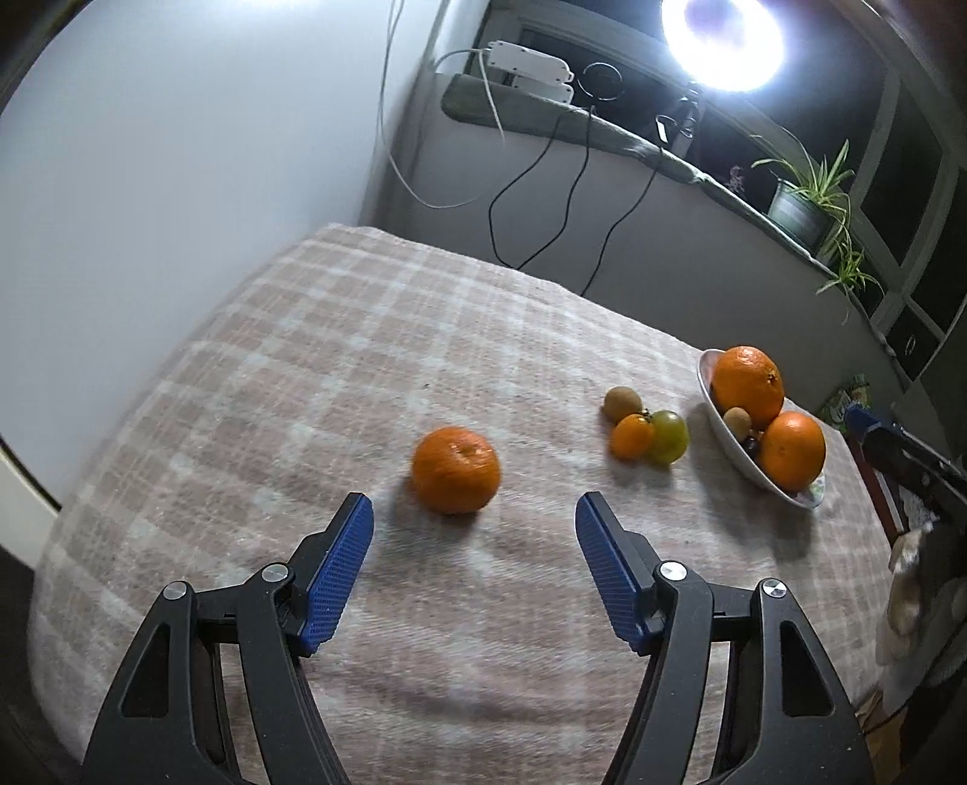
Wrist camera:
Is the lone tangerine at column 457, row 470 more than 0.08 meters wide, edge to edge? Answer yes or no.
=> no
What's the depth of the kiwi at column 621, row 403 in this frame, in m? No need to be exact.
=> 0.23 meters
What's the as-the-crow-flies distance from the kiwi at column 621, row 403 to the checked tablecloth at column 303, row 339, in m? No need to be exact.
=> 0.21 meters
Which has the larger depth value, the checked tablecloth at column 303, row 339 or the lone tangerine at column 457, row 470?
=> the checked tablecloth
